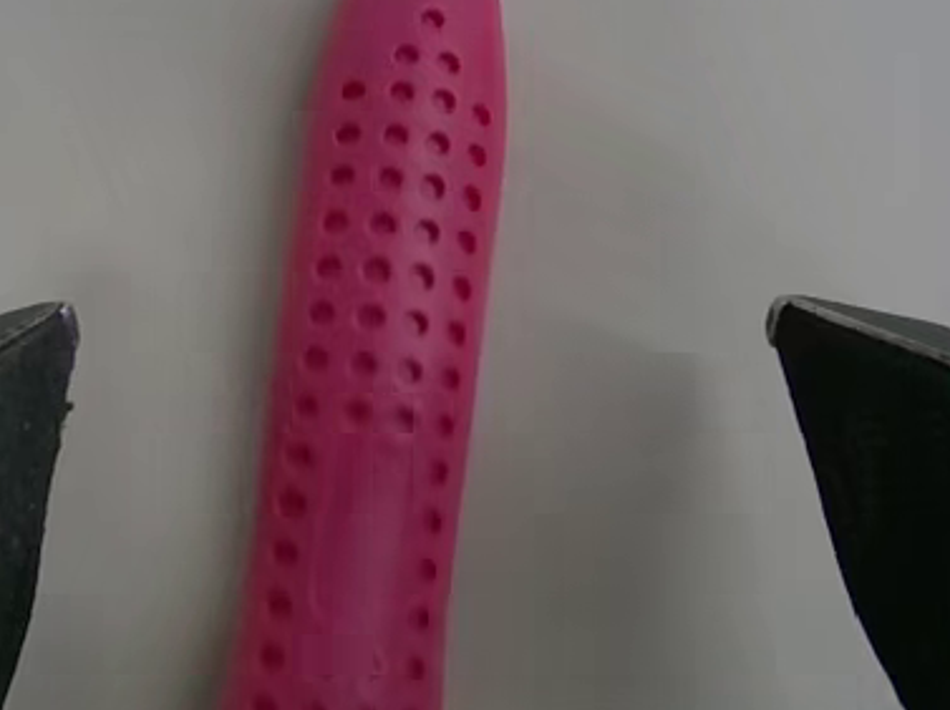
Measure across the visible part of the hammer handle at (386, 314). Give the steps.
True size ≈ 2.2 cm
Edges: (280, 305), (486, 324)
Apparent size = √((486 − 280)² + (324 − 305)²) = 207 px
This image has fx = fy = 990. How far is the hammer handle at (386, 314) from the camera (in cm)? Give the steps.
Distance from the camera = focal length × true size / apparent size = 990 × 2.2 / 207 = 10.5 cm
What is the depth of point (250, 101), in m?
0.116
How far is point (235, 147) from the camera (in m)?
0.115
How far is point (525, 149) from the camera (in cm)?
11.7
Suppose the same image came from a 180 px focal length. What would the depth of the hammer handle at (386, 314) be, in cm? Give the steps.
Distance from the camera = focal length × true size / apparent size = 180 × 2.2 / 207 = 1.9 cm
